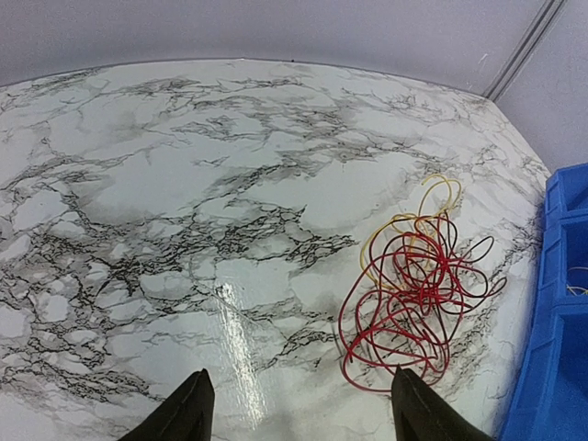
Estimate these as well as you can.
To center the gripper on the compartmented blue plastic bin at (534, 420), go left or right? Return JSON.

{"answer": "right"}

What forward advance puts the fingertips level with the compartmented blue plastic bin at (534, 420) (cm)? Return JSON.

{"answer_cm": 2.1}

